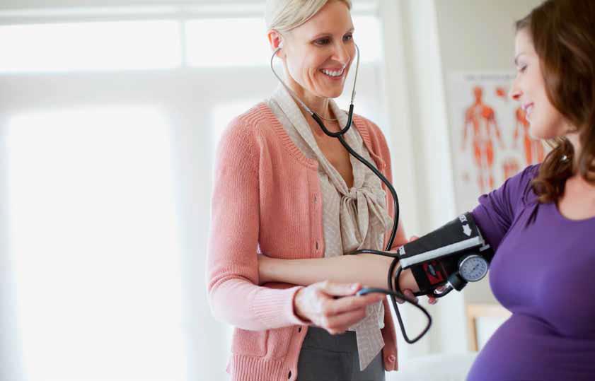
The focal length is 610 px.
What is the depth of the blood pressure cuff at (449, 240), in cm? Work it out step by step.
Edge pixels: (398, 251), (481, 233)
Actual size ≈ 17.9 cm
Size in pixels = √((481 - 398)² + (251 - 233)²) = 85 px
Depth = focal length · actual size / size in pixels = 610 · 17.9 / 85 = 128.5 cm
